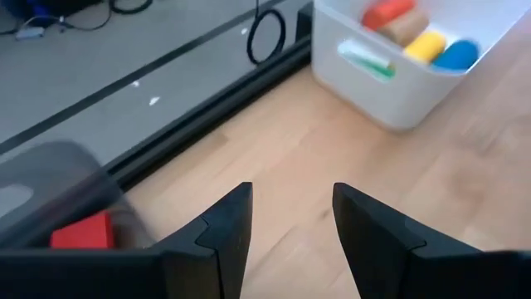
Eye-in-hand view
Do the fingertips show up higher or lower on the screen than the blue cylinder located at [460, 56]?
Lower
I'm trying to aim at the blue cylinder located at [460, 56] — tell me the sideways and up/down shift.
Right: 17.6 cm, up: 5.4 cm
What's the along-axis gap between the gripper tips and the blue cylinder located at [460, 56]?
17.9 cm
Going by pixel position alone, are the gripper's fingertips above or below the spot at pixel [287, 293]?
Above
